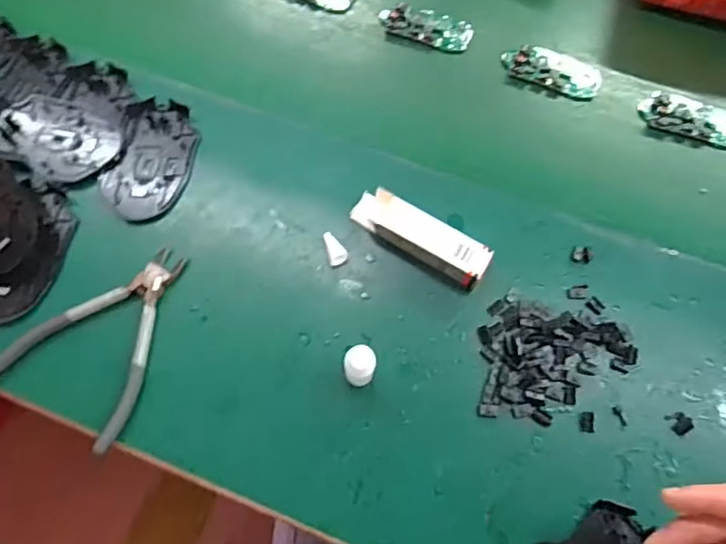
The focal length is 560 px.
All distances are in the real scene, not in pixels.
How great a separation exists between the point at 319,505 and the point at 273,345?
11.6 cm

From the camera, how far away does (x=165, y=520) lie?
1106mm

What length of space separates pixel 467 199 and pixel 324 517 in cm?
27.5

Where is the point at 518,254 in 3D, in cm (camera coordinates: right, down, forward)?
(13.5, -1.8, 47.7)

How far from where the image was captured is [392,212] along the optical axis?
46.2 cm

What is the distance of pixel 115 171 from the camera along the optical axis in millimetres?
489

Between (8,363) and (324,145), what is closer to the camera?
(8,363)

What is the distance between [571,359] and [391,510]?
174 millimetres

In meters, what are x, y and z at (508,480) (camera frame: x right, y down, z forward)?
(0.105, 0.145, 0.421)

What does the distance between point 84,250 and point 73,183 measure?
6.2cm

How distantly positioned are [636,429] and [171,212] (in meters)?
0.408

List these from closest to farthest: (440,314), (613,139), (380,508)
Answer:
1. (380,508)
2. (440,314)
3. (613,139)

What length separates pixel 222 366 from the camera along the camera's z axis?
443 millimetres

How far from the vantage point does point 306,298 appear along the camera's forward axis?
46.0 centimetres

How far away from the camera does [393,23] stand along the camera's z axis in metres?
0.559

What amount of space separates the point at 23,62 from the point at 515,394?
0.544 metres

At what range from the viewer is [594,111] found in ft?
1.741

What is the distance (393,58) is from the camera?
1.872 ft

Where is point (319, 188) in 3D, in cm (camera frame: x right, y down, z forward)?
(-3.8, -7.7, 48.9)

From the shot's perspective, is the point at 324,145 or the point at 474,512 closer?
the point at 474,512

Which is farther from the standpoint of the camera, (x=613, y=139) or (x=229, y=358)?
(x=613, y=139)

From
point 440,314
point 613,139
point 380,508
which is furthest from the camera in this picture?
point 613,139

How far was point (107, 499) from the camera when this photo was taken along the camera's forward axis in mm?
1109
